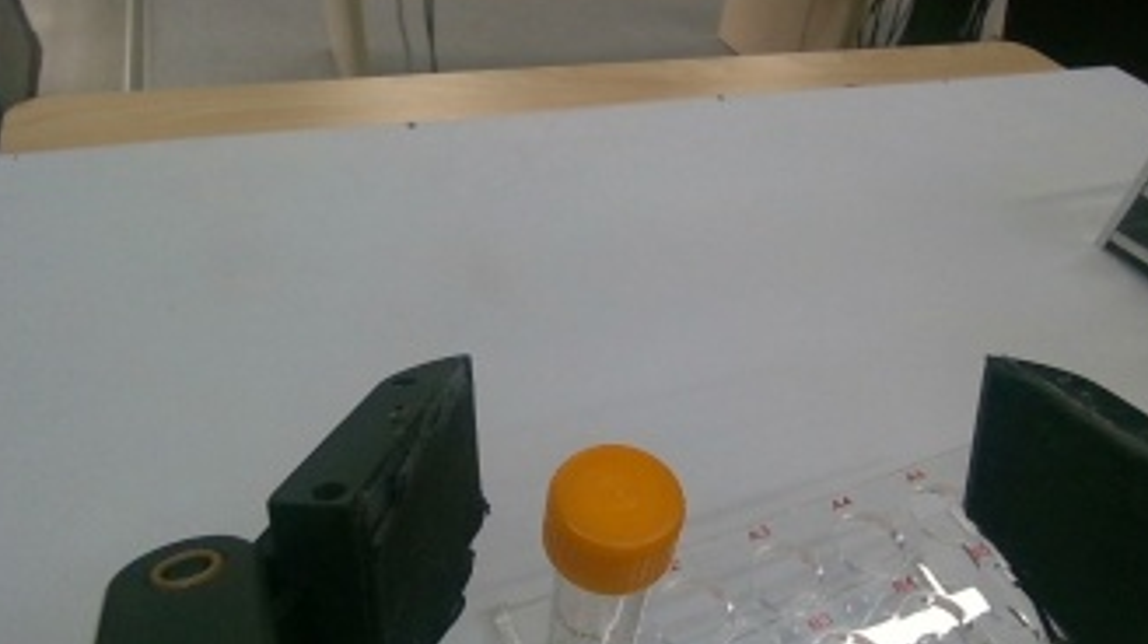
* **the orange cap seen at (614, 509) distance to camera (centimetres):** 11
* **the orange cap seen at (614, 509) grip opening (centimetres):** 2
